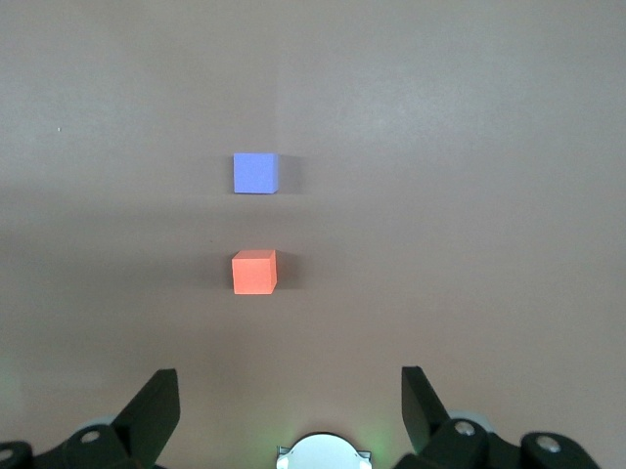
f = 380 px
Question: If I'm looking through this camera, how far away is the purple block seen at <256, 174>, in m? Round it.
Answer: 0.58 m

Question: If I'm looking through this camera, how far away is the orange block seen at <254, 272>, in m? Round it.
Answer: 0.61 m

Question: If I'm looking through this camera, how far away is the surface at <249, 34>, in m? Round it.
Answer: 0.59 m

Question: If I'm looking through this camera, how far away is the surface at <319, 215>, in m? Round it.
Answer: 0.65 m

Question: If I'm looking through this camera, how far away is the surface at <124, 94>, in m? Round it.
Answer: 0.62 m

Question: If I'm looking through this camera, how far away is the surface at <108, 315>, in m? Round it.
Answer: 0.71 m

